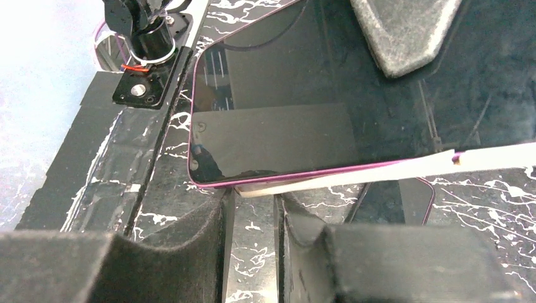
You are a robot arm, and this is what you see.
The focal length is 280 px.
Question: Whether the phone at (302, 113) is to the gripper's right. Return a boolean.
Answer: True

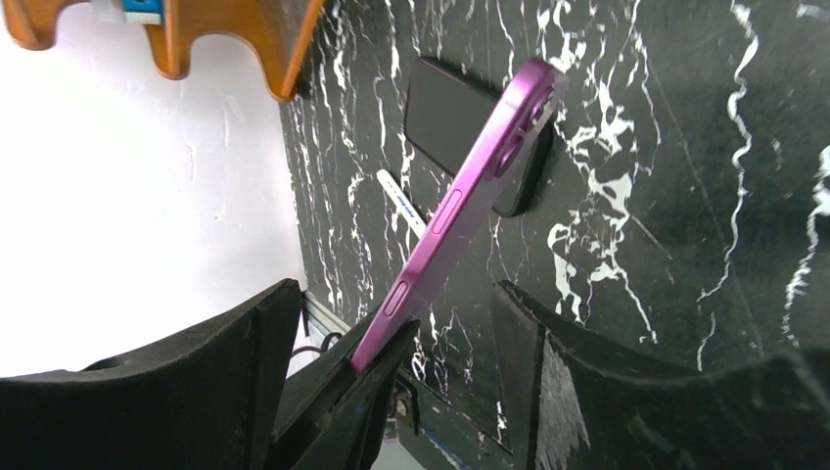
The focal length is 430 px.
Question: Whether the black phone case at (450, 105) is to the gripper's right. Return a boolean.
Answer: True

